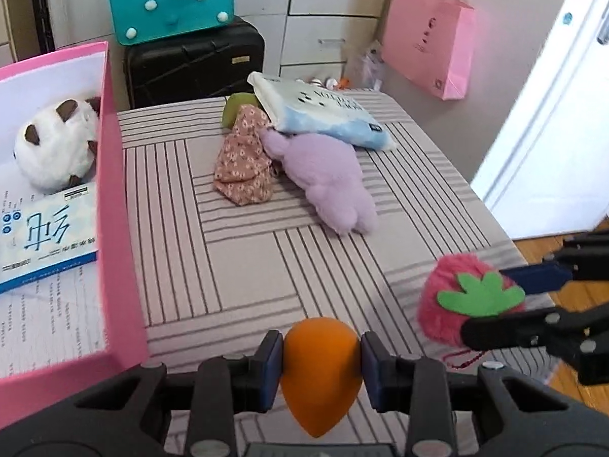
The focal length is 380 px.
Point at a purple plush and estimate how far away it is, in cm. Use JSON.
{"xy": [323, 165], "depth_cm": 30.5}
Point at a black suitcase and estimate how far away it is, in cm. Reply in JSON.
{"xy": [210, 62], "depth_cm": 80.6}
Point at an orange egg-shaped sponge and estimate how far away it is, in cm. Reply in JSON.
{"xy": [320, 382], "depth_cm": 13.9}
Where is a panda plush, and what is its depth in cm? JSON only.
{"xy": [56, 146], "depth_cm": 23.8}
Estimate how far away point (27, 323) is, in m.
0.205
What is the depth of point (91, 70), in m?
0.261
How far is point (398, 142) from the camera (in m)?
0.410
